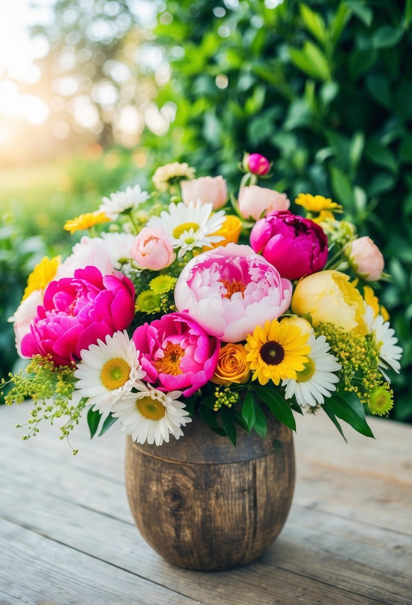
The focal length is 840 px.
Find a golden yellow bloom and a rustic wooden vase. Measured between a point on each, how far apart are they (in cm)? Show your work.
Golden yellow bloom: at (331, 301), depth ≈ 78.6 cm
Rustic wooden vase: at (212, 494), depth ≈ 84.4 cm
Offset in the image plane ≈ 22.3 cm
Depth offset = 84.4 - 78.6 = 5.8 cm
Straight-line distance = √(offset in the image plane² + depth offset²) = √(22.3² + 5.8²) = 23.0 cm
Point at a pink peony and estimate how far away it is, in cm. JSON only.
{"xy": [231, 292], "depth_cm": 81.4}
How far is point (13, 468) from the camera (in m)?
1.142
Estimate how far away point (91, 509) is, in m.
1.035
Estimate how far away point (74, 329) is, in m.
0.785
